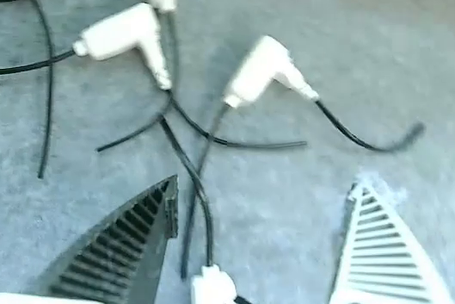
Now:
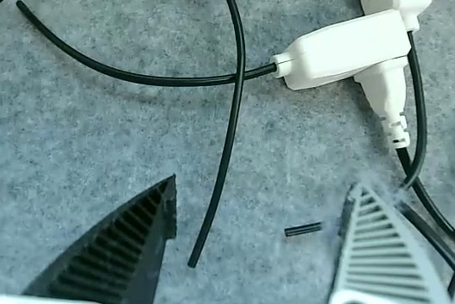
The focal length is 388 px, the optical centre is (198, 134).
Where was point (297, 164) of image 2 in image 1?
[103, 108]
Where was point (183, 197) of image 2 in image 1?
[33, 141]
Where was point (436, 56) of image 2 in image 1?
[197, 21]
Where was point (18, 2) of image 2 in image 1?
out of view
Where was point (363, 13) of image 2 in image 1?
out of view
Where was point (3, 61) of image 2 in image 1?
out of view
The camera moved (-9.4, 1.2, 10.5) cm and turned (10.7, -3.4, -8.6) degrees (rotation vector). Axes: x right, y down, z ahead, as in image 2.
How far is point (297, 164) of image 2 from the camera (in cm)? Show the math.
Same point in image 1: (103, 108)
Lens distortion: small
With the camera's turn undone = (103, 108) rotated by (-10.7, 3.4, 8.6) degrees = (126, 168)
Shift in x = 126 - 297 = -171 px
Pixels from centre = 126 - 198 = -72 px
Depth = (focal length * move right - pixels from centre * move ahead) / shift = (388 * (-9.4) - (-72) * 10.5) / (-171) = (-3647.2 - (-756)) / (-171) = -2891.2 / (-171) = 16.9 cm
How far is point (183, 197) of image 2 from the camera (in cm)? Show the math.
Same point in image 1: (33, 141)
Lens distortion: small
With the camera's turn undone = (33, 141) rotated by (-10.7, 3.4, 8.6) degrees = (53, 190)
Shift in x = 53 - 183 = -130 px
Pixels from centre = 53 - 198 = -145 px
Depth = (focal length * move right - pixels from centre * move ahead) / shift = (388 * (-9.4) - (-145) * 10.5) / (-130) = (-3647.2 - (-1522.5)) / (-130) = -2124.7 / (-130) = 16.3 cm
